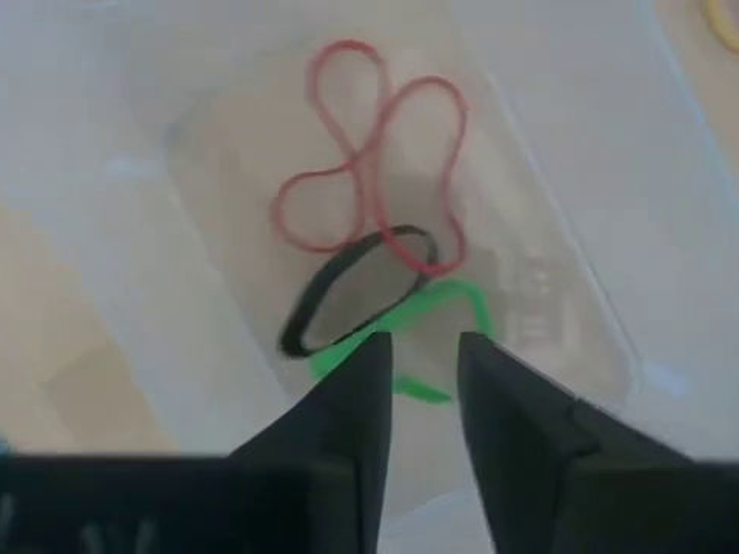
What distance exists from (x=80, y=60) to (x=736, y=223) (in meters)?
0.235

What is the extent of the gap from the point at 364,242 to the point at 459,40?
74 millimetres

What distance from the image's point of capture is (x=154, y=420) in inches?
7.62

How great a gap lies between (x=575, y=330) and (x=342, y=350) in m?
0.081

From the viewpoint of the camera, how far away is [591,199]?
6.57 inches

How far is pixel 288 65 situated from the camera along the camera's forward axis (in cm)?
17.1

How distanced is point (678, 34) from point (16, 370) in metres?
0.268

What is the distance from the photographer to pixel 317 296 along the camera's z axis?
157 millimetres

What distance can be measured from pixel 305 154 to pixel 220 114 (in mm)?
34

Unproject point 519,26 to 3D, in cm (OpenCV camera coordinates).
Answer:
(5.0, -8.3, 16.3)

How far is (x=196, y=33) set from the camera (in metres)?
0.175

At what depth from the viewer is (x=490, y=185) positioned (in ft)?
0.553

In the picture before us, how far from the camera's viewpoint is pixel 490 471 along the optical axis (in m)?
0.085

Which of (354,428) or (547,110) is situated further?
(547,110)

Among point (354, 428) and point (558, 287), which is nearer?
point (354, 428)

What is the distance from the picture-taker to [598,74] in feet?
0.533

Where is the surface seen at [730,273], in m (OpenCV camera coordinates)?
(0.121, -0.001, 0.165)

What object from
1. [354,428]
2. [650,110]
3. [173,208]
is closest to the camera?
[354,428]

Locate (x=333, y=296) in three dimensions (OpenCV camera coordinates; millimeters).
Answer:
(-13, 7, 178)

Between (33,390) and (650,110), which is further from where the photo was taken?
(33,390)

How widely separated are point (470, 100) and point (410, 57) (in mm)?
25

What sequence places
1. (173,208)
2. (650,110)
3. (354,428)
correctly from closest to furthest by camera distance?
1. (354,428)
2. (650,110)
3. (173,208)

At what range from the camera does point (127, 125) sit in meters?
0.181
